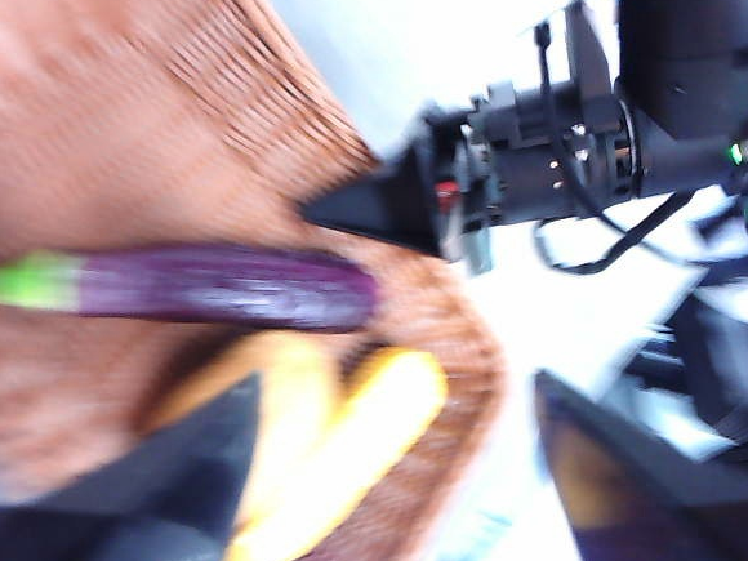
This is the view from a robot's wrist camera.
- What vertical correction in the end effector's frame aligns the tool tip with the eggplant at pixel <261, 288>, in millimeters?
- Down by 33 mm
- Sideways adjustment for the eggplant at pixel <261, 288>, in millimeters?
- Left by 65 mm
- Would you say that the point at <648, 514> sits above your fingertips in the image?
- No
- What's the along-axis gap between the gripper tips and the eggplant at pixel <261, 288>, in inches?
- 5.6 in
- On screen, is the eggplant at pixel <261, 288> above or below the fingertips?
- Above
